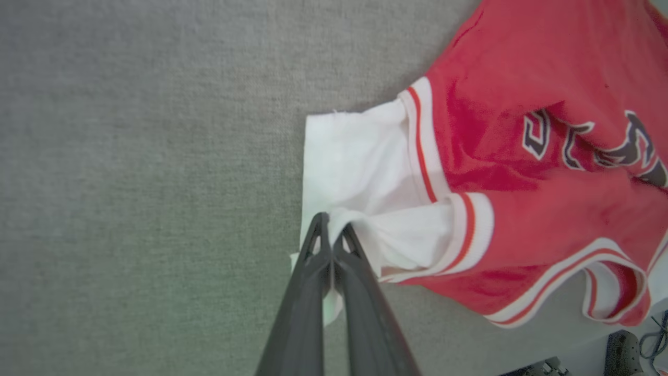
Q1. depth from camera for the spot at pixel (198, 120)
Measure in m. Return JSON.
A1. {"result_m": 0.108}

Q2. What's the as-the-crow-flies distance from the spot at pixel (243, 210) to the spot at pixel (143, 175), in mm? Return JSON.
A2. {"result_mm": 42}

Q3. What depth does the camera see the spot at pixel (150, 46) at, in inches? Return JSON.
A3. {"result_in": 4.1}

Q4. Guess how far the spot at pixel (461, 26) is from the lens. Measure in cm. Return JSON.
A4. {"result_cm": 14.8}

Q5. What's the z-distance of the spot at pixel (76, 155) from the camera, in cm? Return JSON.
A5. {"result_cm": 9.6}

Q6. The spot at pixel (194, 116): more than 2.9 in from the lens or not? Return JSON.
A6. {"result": true}

